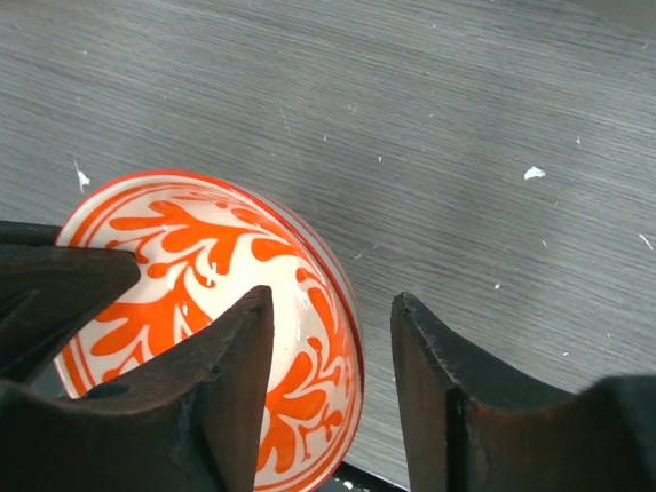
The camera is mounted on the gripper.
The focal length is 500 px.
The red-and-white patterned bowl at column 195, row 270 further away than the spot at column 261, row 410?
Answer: Yes
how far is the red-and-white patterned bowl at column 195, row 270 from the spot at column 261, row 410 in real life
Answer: About 0.082 m
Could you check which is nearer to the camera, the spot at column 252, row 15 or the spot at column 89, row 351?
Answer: The spot at column 89, row 351
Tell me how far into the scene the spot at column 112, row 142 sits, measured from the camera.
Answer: About 0.322 m
